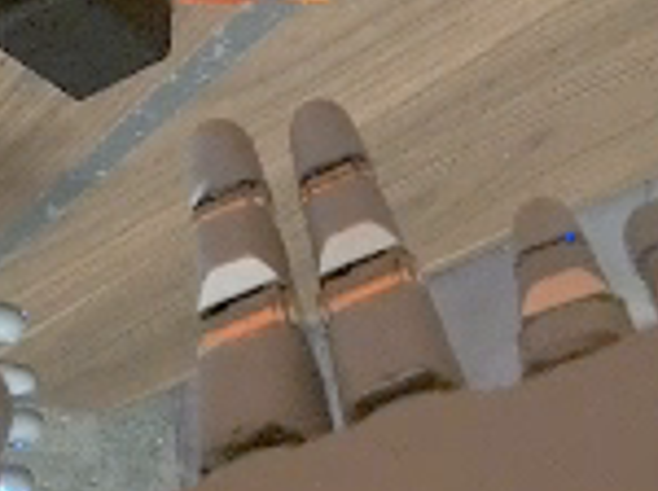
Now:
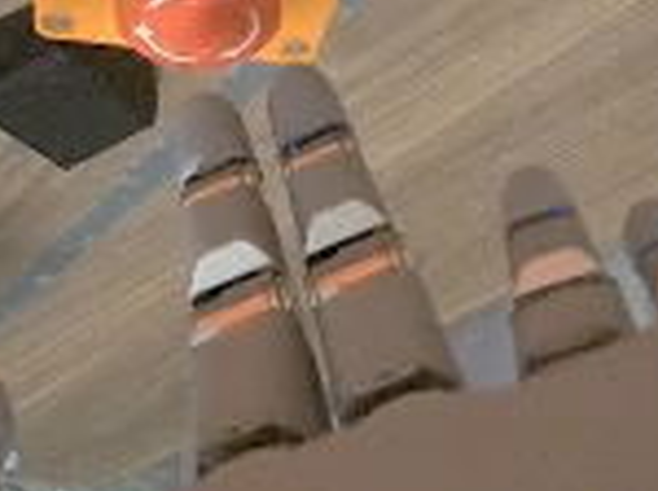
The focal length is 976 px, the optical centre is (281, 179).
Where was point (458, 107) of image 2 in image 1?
[473, 45]
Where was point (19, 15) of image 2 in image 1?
out of view
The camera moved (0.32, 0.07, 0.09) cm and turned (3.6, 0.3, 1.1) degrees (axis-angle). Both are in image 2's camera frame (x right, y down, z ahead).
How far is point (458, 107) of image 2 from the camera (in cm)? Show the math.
In image 1: (473, 45)
Lens distortion: small, but non-square pixels can throw off triangulation
Depth ~ 41.9 cm
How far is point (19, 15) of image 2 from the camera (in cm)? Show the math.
In image 1: out of view, so can't triangulate
Depth ~ 34.8 cm
